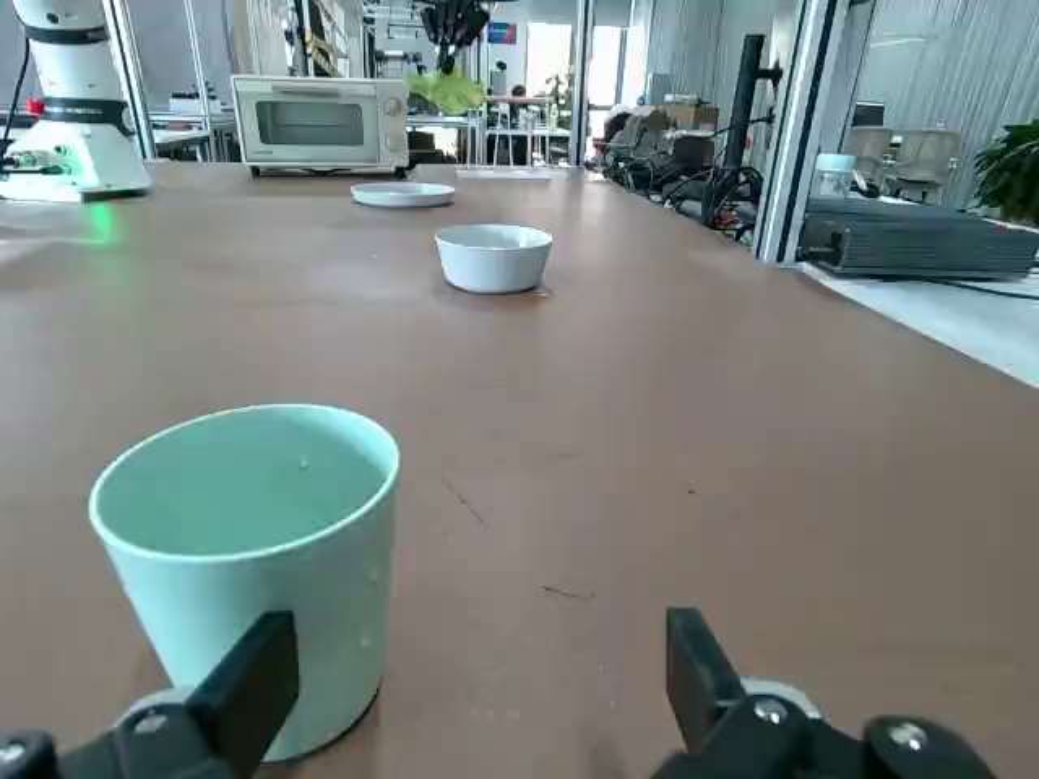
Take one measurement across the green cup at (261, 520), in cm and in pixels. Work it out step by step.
Real span ≈ 9.7 cm
Endpoints: (209, 415), (359, 716)
Apparent span = √((359 - 209)² + (716 - 415)²) = 336 px
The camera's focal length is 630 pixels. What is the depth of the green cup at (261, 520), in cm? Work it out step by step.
Distance from the camera = focal length · real span / apparent span = 630 · 9.7 / 336 = 18.2 cm
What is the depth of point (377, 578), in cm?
16.0
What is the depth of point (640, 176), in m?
1.44
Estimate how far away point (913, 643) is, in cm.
22.7
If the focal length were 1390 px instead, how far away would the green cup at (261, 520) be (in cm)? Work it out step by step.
Distance from the camera = focal length · real span / apparent span = 1390 · 9.7 / 336 = 40.1 cm
